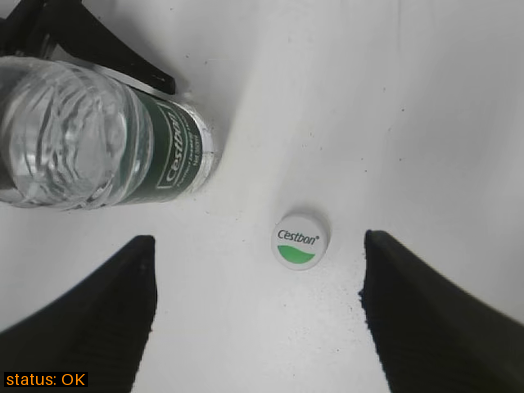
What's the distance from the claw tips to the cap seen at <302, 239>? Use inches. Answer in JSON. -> {"value_in": 4.3}
